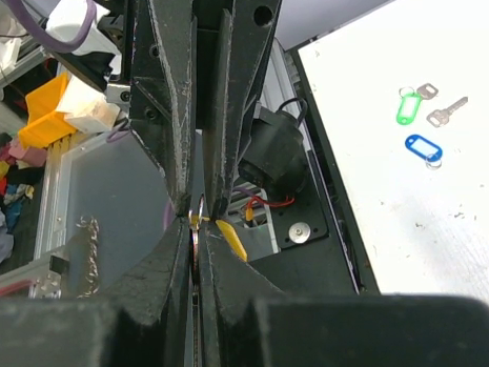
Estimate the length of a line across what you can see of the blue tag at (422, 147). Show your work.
Real size ≈ 5.1 cm
Edge pixels: (409, 136), (441, 162)
Size in the image = sqrt((441 - 409)^2 + (162 - 136)^2) = 41 px
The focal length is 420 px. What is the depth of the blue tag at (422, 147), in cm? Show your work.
Distance from the camera = focal length * real size / size in the image = 420 * 5.1 / 41 = 52.2 cm
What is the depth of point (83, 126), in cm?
90.1
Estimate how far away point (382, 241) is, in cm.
49.4
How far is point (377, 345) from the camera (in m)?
0.03
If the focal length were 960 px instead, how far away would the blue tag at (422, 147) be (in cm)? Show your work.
Distance from the camera = focal length * real size / size in the image = 960 * 5.1 / 41 = 119.4 cm
